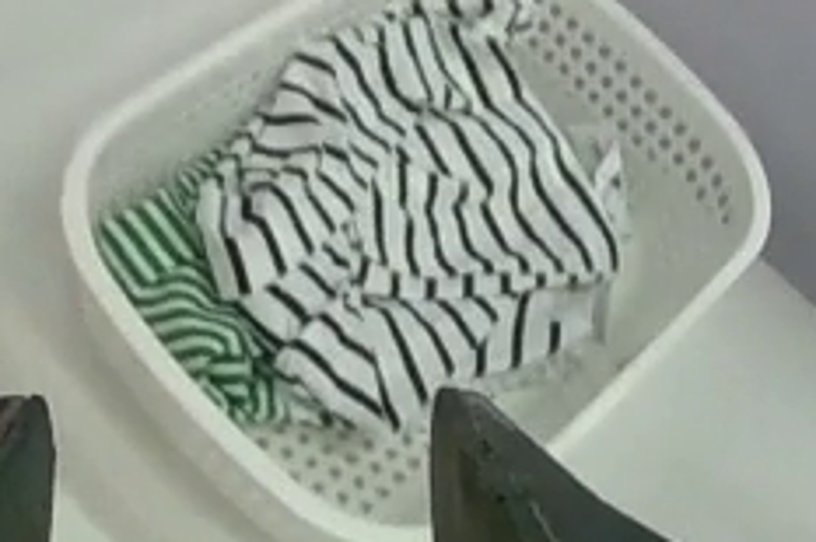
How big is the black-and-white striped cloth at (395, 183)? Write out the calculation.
True span ≈ 18.9 cm
Opposite edges: (307, 46), (513, 367)
Apparent span = sqrt((513 - 307)^2 + (367 - 46)^2) = 381 px
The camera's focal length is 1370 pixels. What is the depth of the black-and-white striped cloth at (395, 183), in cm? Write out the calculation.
Distance = focal length * true span / apparent span = 1370 * 18.9 / 381 = 68.0 cm
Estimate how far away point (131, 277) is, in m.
0.62
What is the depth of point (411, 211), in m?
0.69
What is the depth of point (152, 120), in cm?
61.9
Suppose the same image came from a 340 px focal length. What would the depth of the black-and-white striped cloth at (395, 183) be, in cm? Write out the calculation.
Distance = focal length * true span / apparent span = 340 * 18.9 / 381 = 16.9 cm
